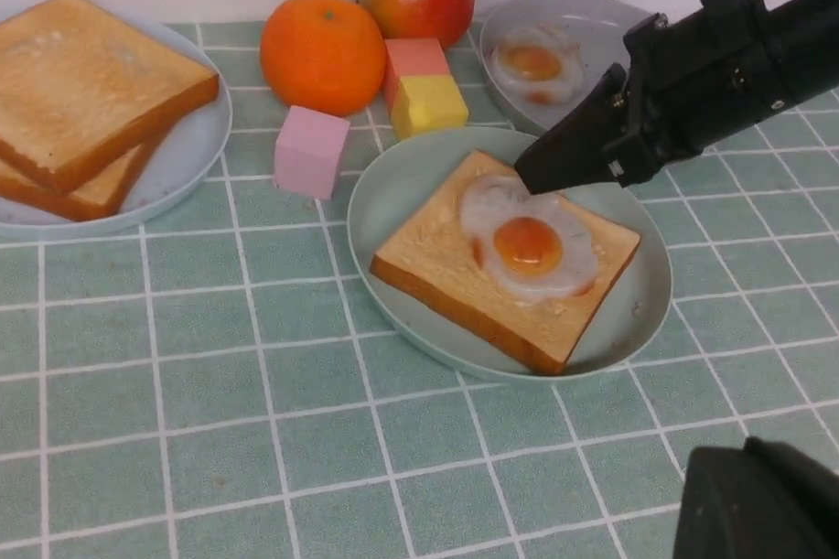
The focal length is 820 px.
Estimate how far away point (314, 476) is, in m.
0.38
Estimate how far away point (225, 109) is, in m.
0.49
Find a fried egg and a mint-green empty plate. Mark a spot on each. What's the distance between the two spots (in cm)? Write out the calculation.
Fried egg: at (530, 246), depth ≈ 44.7 cm
Mint-green empty plate: at (387, 189), depth ≈ 50.2 cm
Gap across the image ≈ 8.8 cm
Depth gap = 50.2 - 44.7 = 5.5 cm
Total distance = √(gap across the image² + depth gap²) = √(8.8² + 5.5²) = 10.4 cm
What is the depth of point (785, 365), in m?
0.49
